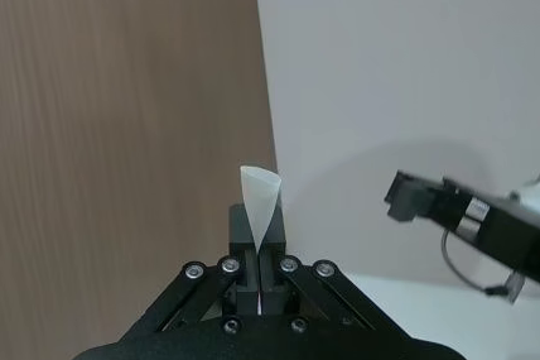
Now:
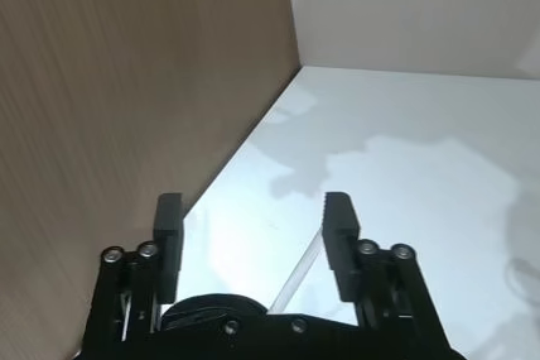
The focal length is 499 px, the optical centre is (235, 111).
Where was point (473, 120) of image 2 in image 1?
[433, 321]
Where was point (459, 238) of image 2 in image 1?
out of view
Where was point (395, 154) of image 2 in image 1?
hidden
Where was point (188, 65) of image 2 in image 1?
[189, 252]
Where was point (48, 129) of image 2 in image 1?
[75, 293]
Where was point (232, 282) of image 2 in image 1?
out of view
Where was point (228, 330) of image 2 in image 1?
on the gripper
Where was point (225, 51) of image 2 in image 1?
[221, 243]
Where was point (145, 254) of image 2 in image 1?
on the gripper
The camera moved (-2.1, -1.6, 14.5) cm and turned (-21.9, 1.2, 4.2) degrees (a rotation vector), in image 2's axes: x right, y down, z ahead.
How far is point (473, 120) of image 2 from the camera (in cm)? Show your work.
Same point in image 1: (433, 321)
Lens distortion: small
With the camera's turn undone = (433, 321) rotated by (21.9, -1.2, -4.2) degrees = (414, 105)
Parallax in x = 414 − 473 = -59 px
Pixels from centre = 414 − 235 = 179 px
Depth = (focal length × move right − pixels from centre × move ahead) / parallax = (499 × (-2.1) − 179 × 14.5) / (-59) = (-1047.9 − 2595.5) / (-59) = -3643.4 / (-59) = 61.8 cm
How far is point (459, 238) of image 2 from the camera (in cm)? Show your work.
Same point in image 1: out of view, so can't triangulate
Depth by eye ≈ 45.9 cm
